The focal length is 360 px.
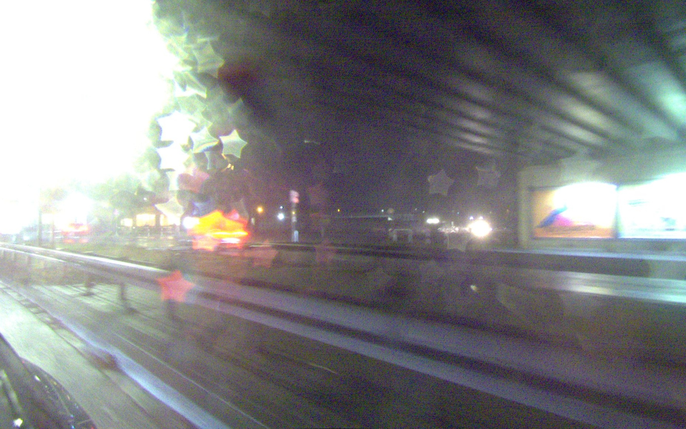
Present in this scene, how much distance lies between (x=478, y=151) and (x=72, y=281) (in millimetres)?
16377

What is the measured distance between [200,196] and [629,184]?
45389mm

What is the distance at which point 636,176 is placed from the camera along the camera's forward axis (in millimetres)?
17221

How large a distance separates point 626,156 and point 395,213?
15666 mm

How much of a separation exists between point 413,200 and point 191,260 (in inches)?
780

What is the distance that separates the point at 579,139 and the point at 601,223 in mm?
5635

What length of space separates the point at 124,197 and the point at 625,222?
58.4 metres

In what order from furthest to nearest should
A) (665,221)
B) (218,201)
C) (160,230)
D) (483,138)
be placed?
(218,201), (160,230), (665,221), (483,138)

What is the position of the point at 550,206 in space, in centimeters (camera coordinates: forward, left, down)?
(1972, -1176, -36)

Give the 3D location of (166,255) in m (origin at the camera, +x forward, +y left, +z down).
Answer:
(16.68, 8.01, 1.91)

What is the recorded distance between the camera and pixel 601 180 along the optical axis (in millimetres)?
18189

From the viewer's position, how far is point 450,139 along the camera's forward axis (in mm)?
15705

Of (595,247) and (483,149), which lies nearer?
(483,149)

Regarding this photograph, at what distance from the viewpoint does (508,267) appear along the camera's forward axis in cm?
725

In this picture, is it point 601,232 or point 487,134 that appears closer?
point 487,134

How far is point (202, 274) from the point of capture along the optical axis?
9778 mm

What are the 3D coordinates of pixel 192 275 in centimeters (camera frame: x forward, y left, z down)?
(965, 392, 162)

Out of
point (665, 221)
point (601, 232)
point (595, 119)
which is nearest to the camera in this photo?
point (595, 119)

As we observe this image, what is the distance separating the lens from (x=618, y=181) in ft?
57.9

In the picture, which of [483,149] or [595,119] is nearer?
[595,119]

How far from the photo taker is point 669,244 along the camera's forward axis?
16357mm

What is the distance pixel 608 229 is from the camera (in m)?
17.9

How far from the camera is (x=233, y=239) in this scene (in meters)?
17.6
